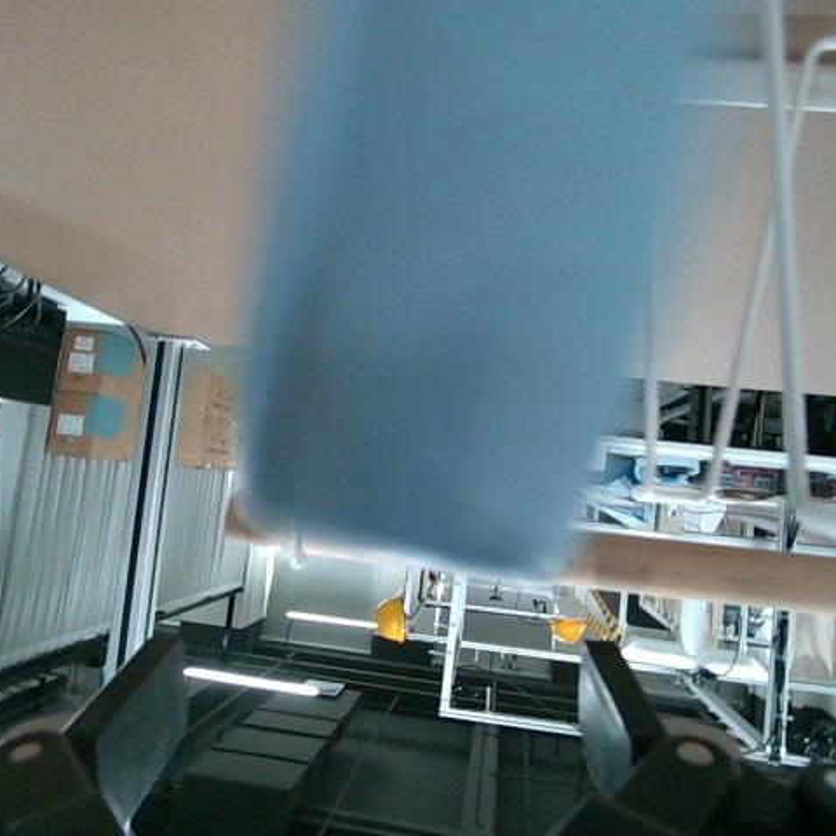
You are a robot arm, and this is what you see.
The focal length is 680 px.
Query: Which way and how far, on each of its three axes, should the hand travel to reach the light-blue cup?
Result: 0.018 meters right / 0.093 meters up / 0.027 meters back.
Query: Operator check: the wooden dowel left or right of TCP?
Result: Right.
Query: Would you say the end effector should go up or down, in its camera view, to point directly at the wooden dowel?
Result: Up.
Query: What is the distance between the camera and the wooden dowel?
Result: 0.153 meters.
